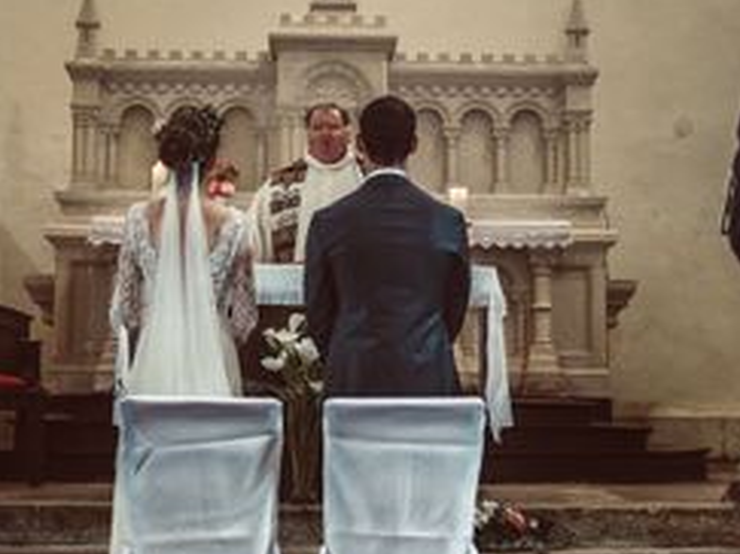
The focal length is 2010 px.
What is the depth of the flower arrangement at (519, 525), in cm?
741.8
